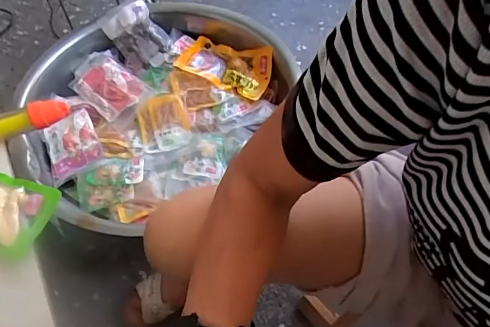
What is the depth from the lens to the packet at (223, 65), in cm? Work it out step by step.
Edges: (178, 55), (267, 89)
Real size across the view ≈ 23.5 cm
Apparent size = √((267 − 178)² + (89 − 55)²) = 95 px
Focal length ≈ 410 px
Depth = focal length × real size / apparent size = 410 × 23.5 / 95 = 101.4 cm
